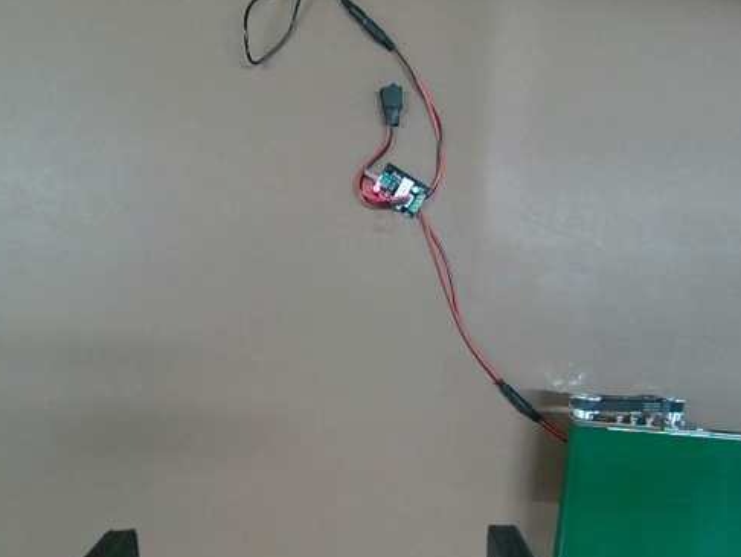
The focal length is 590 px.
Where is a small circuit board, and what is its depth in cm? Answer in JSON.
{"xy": [395, 185], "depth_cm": 57.6}
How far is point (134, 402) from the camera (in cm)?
59.9
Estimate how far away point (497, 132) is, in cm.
58.4
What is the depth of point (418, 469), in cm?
61.1
